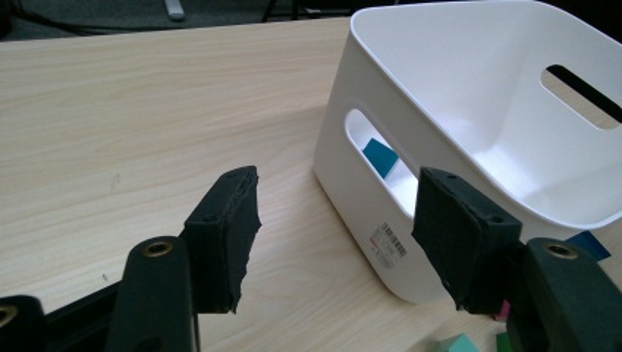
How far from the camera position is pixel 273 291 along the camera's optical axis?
0.236m

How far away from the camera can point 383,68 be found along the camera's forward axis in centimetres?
17.4

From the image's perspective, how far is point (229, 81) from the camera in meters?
0.367

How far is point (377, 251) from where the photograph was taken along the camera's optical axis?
23.6 centimetres

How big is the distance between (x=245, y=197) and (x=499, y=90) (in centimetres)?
36.8

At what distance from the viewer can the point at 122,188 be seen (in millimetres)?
260

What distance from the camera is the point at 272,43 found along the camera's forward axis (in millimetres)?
432

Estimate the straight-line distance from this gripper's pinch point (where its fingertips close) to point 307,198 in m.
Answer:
0.179

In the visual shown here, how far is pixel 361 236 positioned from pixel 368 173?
2.35 inches

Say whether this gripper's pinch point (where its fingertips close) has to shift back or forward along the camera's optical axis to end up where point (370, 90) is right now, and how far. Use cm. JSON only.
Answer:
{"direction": "forward", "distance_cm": 7.7}

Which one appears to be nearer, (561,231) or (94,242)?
(561,231)

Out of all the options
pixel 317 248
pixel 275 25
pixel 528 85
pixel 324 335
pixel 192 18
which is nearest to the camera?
pixel 324 335

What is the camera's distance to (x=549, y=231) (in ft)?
0.439

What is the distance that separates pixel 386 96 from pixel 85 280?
23.0cm

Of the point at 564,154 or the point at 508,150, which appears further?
the point at 508,150

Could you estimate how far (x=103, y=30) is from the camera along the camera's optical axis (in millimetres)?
1362

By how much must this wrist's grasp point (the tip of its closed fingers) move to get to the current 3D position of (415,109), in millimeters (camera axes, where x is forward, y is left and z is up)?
(48, -44, 41)

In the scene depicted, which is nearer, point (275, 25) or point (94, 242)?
point (94, 242)

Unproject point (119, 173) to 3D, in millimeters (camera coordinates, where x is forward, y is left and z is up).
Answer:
(268, 162, 2)

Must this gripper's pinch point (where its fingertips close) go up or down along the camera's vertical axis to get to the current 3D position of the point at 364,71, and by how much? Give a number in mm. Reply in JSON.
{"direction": "up", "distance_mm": 70}

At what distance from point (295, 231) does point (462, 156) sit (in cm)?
15.8

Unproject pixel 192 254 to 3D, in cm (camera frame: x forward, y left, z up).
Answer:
(7.5, 2.8, -1.8)

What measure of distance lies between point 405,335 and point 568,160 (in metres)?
0.251

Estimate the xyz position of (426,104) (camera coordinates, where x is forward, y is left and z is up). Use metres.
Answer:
(0.354, -0.128, 0.079)

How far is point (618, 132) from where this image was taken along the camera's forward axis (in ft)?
0.939

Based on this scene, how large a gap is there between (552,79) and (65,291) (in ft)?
2.313

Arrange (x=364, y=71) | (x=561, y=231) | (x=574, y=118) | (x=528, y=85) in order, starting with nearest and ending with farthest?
(x=561, y=231)
(x=364, y=71)
(x=574, y=118)
(x=528, y=85)
